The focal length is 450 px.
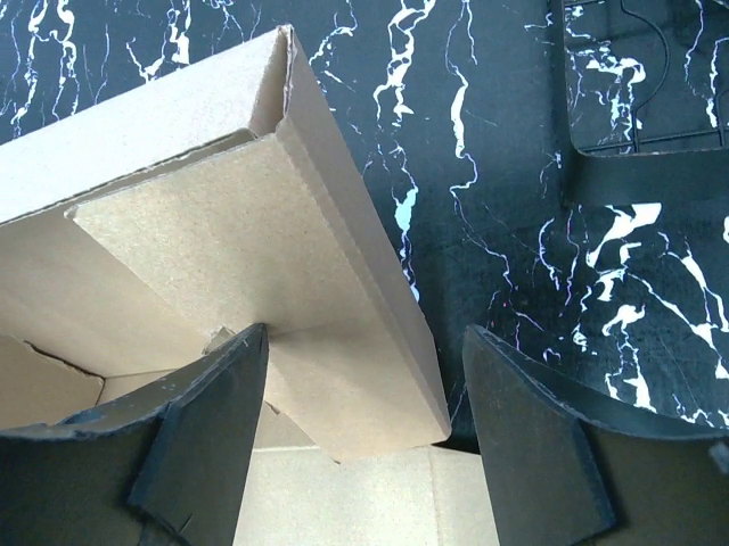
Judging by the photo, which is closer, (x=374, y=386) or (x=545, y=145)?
(x=374, y=386)

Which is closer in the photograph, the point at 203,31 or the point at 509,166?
the point at 509,166

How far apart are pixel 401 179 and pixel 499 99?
0.251ft

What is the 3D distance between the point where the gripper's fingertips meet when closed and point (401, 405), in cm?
5.4

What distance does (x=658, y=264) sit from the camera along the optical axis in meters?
0.229

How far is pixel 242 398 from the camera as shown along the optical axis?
120 mm

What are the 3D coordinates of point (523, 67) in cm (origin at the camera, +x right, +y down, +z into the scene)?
(9.4, -12.9, 27.1)

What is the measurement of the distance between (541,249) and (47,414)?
32.6 centimetres

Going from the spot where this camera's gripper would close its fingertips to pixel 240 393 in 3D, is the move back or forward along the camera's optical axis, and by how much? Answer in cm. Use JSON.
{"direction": "back", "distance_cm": 3.0}

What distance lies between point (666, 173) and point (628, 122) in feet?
0.267

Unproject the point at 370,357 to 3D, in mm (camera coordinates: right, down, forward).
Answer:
(1, 29, 163)

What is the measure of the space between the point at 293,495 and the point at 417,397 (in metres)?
0.135

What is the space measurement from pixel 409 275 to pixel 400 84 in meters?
0.130

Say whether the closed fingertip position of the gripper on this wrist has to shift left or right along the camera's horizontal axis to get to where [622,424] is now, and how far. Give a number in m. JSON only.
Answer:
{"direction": "right", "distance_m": 0.041}

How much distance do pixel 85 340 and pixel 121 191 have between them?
0.210 metres

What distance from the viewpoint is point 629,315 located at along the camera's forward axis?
22.9cm

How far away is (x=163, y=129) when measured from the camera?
0.384 feet

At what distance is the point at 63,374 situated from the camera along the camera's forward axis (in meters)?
0.299

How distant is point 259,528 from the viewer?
269 mm

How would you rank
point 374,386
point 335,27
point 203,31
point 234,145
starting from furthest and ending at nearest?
point 203,31, point 335,27, point 374,386, point 234,145

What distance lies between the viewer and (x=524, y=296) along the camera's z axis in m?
0.248

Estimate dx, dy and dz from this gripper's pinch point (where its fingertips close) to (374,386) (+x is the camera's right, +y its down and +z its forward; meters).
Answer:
(0.004, 0.024, 0.028)

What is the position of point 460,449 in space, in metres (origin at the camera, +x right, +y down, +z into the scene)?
(0.051, 0.095, 0.245)

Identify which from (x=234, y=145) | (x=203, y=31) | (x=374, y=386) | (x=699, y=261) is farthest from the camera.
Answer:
(x=203, y=31)

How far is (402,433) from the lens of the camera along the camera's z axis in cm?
20.8

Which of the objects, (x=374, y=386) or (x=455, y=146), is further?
(x=455, y=146)

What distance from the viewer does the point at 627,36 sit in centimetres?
25.3
